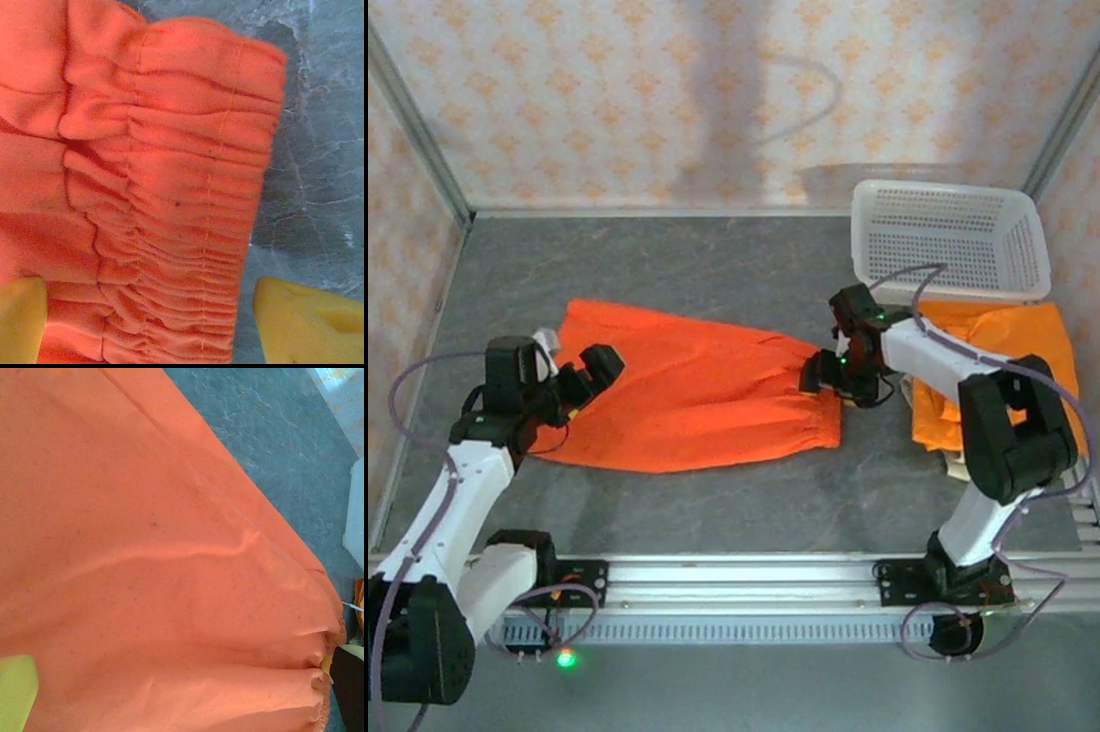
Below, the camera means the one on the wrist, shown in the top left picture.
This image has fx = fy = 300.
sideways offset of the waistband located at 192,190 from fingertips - right: 0.4 inches
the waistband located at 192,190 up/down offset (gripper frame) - up: 1.4 inches
